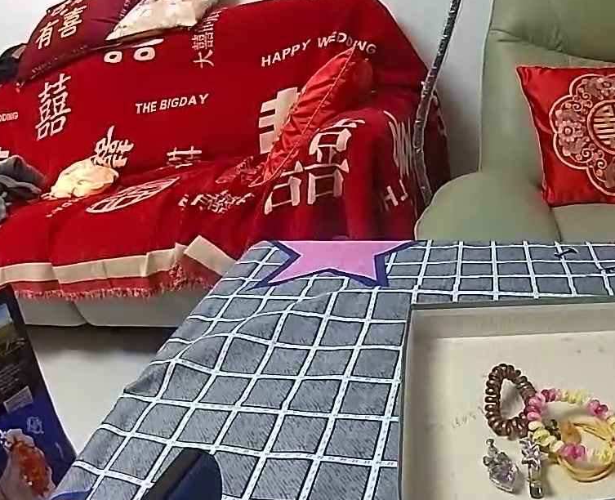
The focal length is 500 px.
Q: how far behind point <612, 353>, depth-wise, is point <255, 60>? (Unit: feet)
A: roughly 4.0 ft
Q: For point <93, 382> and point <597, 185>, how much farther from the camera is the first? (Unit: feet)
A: roughly 1.3 ft
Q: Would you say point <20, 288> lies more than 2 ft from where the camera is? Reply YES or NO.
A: YES
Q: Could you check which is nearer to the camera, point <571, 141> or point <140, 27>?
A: point <571, 141>
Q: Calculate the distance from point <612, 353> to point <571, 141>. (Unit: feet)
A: roughly 2.5 ft
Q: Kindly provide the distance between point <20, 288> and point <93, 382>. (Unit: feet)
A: roughly 1.2 ft
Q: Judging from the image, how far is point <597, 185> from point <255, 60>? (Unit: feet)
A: roughly 3.7 ft
